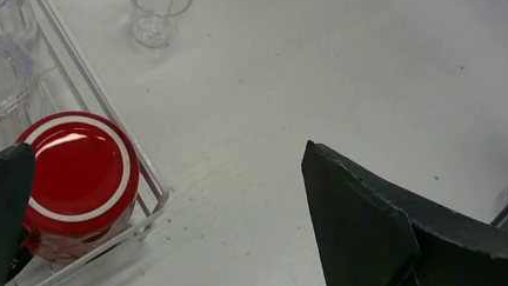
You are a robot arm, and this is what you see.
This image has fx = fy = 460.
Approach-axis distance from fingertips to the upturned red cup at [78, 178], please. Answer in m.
0.070

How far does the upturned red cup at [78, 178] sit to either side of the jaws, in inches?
2.3 to the left

